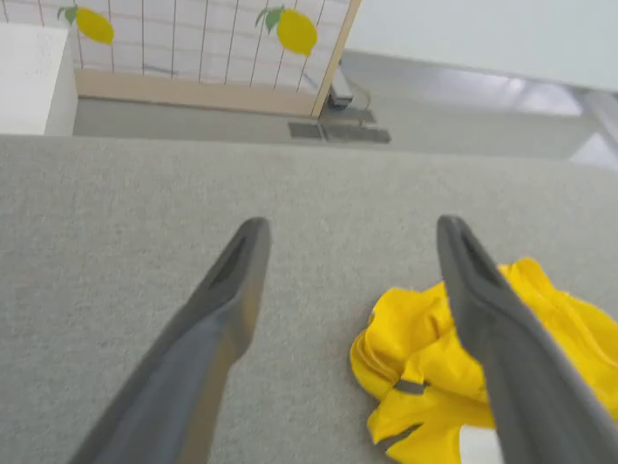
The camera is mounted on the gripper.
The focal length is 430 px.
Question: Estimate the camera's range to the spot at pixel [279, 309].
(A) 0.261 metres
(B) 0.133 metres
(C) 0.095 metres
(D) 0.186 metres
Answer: A

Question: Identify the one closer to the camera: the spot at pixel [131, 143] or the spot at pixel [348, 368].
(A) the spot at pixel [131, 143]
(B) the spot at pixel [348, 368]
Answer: B

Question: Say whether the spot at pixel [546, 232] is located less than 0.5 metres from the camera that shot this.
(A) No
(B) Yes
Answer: B

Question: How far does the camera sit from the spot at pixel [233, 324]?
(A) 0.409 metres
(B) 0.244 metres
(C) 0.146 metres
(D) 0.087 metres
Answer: D

